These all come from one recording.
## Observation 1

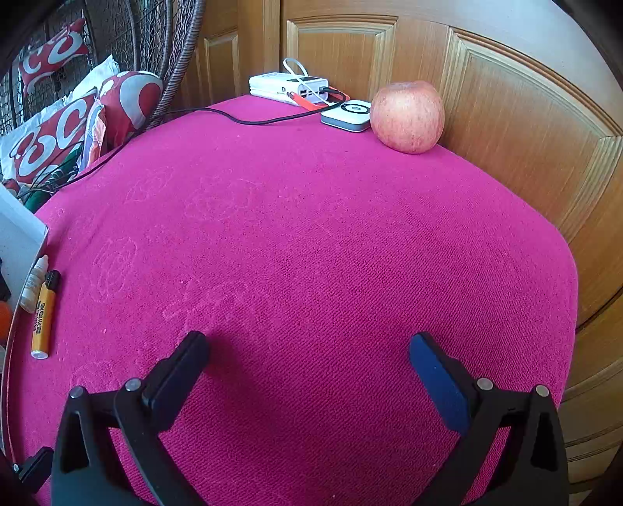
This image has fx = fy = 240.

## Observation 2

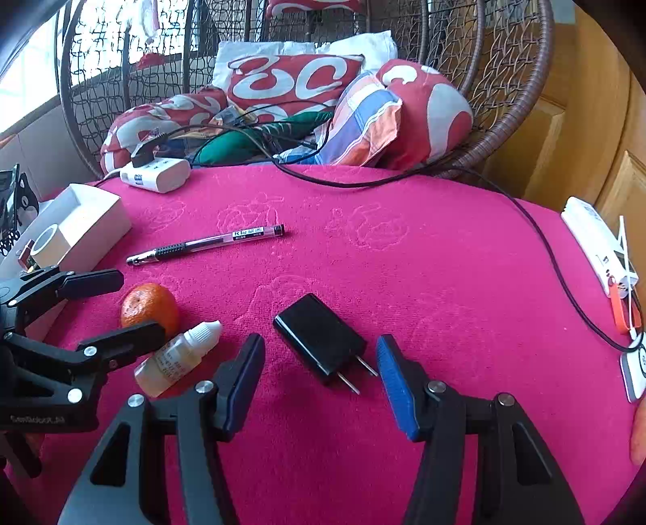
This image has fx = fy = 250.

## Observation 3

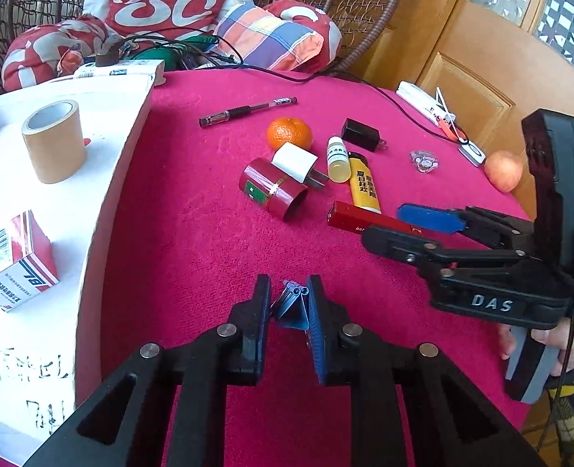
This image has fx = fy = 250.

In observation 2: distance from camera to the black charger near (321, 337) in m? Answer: About 0.118 m.
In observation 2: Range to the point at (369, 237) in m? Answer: About 0.191 m.
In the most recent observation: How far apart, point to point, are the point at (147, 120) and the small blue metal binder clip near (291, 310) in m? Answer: About 0.219 m.
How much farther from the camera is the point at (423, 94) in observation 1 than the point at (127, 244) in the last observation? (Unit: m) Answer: 0.038 m.
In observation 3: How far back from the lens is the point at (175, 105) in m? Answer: About 0.230 m.
